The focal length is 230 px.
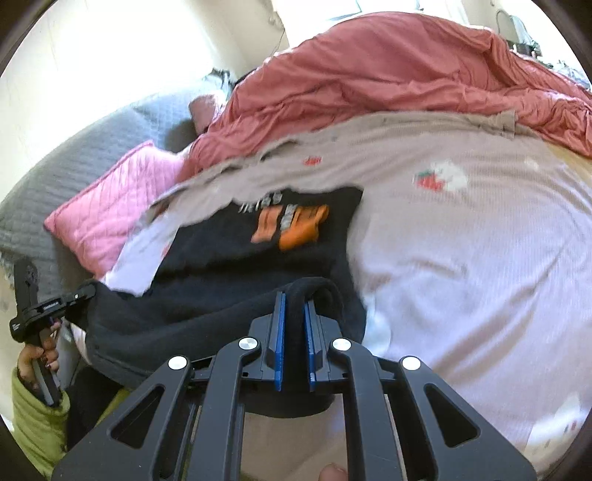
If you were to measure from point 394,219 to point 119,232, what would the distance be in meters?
0.867

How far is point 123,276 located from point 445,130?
91.9 centimetres

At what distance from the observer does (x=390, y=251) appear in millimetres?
243

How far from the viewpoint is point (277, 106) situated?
0.643 m

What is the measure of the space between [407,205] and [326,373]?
0.938 ft

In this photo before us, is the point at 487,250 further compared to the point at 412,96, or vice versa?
the point at 412,96

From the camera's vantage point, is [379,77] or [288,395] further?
[379,77]

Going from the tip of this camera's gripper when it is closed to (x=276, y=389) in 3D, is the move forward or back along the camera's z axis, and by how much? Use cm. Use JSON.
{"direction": "back", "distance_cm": 6.6}

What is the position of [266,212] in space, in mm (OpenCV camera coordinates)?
(-47, -54, 387)

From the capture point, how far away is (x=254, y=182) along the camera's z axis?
56.1cm

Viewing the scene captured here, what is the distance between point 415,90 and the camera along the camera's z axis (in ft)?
1.430

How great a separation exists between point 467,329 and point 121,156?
1.313 meters

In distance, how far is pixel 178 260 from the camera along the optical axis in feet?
1.252

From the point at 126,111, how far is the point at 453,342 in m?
1.528

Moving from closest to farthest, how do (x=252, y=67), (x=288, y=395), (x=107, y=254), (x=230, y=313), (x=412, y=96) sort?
(x=288, y=395) → (x=230, y=313) → (x=412, y=96) → (x=107, y=254) → (x=252, y=67)

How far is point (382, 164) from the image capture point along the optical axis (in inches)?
15.53

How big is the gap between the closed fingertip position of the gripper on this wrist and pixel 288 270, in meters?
0.151

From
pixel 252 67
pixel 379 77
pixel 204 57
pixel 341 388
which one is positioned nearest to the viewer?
pixel 341 388

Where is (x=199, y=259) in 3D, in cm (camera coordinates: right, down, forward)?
(-15.8, 2.7, 35.4)

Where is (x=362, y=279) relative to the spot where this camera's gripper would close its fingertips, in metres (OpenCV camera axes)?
(0.071, 0.001, 0.102)

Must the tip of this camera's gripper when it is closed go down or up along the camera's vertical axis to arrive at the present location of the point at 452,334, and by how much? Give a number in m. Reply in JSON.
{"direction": "down", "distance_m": 0.038}

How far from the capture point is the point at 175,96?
1.153 metres

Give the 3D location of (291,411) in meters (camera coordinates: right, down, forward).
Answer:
(-0.001, 0.085, 0.092)

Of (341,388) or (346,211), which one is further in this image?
(346,211)

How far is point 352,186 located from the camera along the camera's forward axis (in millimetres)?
348

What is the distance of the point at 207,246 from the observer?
37.5 centimetres

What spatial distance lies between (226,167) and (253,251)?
50.5 centimetres
